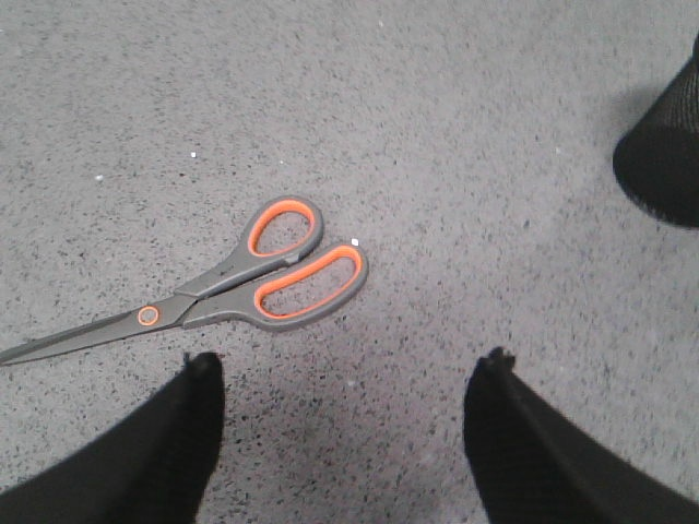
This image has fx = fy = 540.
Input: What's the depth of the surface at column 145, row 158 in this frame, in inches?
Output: Around 13.4 in.
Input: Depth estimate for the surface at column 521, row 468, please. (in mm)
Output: It's about 89 mm away.
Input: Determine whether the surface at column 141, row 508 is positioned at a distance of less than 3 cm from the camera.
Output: Nope
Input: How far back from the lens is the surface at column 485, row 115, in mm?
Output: Roughly 375 mm from the viewpoint.
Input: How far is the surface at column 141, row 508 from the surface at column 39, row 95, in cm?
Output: Roughly 35.9 cm in a straight line.
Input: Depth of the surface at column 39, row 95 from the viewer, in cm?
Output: Roughly 35.6 cm.
